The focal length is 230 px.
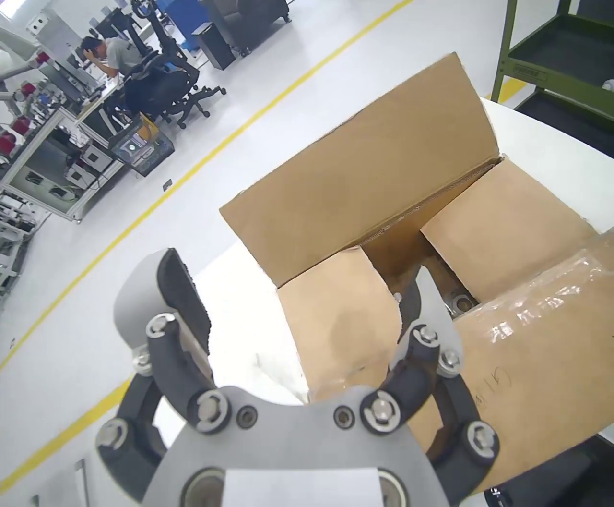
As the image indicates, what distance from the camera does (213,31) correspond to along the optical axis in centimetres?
250.9

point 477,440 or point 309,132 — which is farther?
point 309,132

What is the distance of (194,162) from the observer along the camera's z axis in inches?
82.45

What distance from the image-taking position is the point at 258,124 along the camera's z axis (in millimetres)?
1917

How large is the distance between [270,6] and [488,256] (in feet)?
11.873

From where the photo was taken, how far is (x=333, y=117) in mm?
1575

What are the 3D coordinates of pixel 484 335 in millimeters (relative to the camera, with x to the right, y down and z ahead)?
(157, 69, 186)

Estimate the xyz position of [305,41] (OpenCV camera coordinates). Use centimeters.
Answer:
(6.4, -218.9, 224.2)

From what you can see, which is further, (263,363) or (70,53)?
(70,53)

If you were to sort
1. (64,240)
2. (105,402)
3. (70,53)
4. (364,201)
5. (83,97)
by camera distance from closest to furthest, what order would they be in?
(364,201) < (105,402) < (83,97) < (64,240) < (70,53)

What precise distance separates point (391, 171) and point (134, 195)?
9.214ft

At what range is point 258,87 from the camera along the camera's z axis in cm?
220.7

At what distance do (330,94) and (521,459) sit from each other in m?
2.065

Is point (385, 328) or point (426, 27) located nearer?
point (385, 328)

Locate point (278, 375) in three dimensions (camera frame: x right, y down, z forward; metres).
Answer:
(-0.036, 0.218, 0.411)

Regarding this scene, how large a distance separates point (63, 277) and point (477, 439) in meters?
3.419

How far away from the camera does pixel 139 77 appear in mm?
2277

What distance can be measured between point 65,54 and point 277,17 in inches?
132.14

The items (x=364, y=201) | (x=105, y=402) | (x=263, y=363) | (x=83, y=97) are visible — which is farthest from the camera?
(x=83, y=97)

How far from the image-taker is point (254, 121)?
1966 mm

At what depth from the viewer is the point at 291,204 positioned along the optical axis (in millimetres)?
278

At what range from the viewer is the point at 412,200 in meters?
0.269

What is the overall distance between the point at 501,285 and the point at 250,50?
11.948ft
